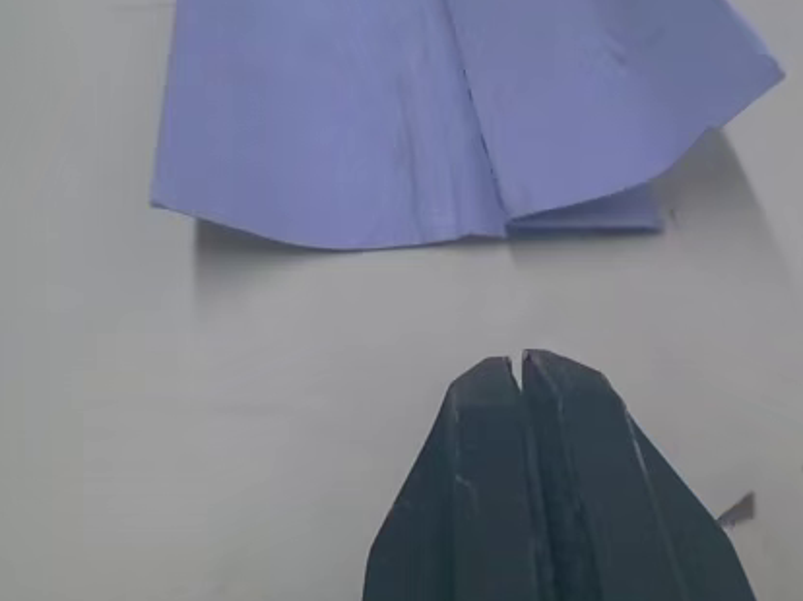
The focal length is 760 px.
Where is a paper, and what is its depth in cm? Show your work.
Position in the image: (423, 55)
Endpoints: (173, 42), (761, 42)
Span in the image = 761 − 173 = 588 px
Real span ≈ 9.9 cm
Distance from the camera = focal length × real span ÷ span in the image = 760 × 9.9 ÷ 588 = 12.8 cm
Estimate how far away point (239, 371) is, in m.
0.113
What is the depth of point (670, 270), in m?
0.124
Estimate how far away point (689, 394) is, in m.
0.114
